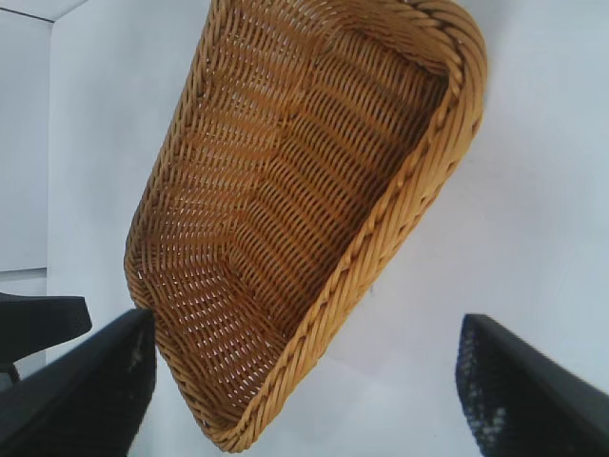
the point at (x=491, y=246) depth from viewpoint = 10.4 inches.
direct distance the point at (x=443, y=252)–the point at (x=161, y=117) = 12.5 inches.
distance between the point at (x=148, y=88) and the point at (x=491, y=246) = 14.6 inches.
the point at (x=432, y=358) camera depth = 11.3 inches.
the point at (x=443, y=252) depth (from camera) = 11.0 inches.
